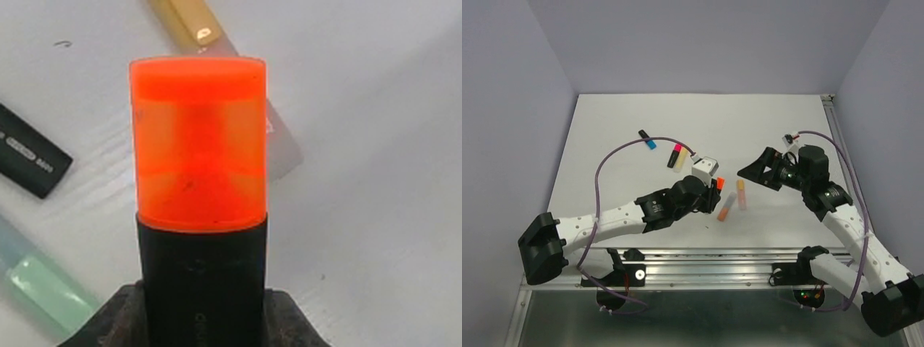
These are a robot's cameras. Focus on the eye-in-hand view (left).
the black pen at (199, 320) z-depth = 0.129 m.
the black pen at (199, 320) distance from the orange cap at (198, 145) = 0.038 m.
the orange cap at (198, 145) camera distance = 0.118 m.
